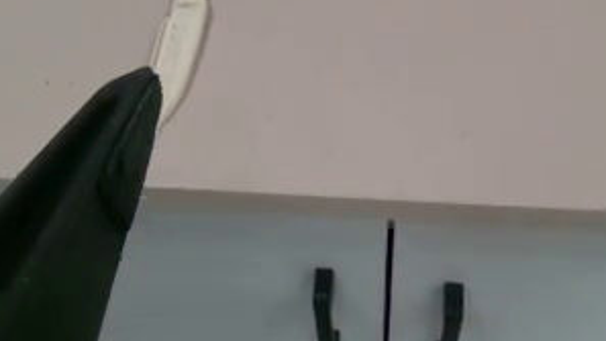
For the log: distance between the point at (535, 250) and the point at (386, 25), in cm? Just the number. 16.3
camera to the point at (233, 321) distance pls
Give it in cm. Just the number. 44.3
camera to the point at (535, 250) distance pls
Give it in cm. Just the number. 34.5
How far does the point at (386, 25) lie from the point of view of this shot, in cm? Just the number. 40.9
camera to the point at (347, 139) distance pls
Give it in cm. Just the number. 35.7
